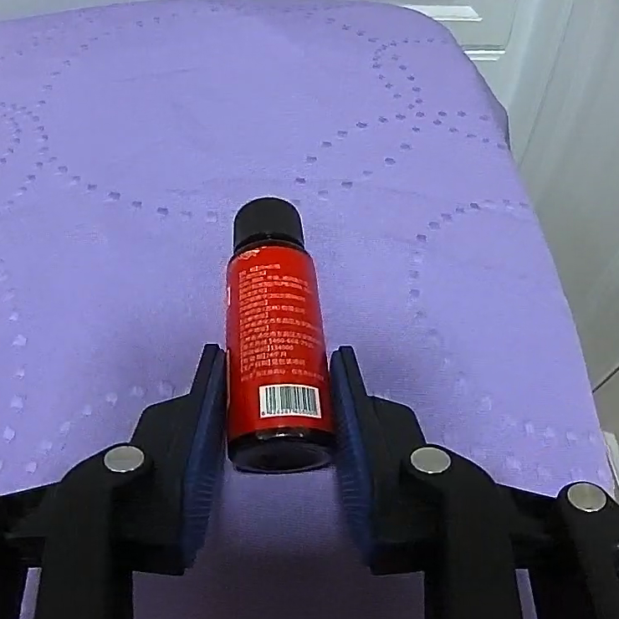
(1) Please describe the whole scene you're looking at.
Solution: A purple cloth with dotted curving lines covers a surface, and a red bottle with a black cap and a printed label lies on it. My two black gripper fingers are on either side of the bottle, reaching in from the bottom of the view. White panelling, possibly a door, is visible beyond the cloth at the upper right.
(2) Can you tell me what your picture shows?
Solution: A small red bottle with a black cap lies between two black gripper fingers on a purple cloth.
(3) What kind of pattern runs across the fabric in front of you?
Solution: Curving lines of small dots
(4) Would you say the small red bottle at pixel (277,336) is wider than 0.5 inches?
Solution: yes
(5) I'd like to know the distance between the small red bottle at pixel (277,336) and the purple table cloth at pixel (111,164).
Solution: 4.2 inches
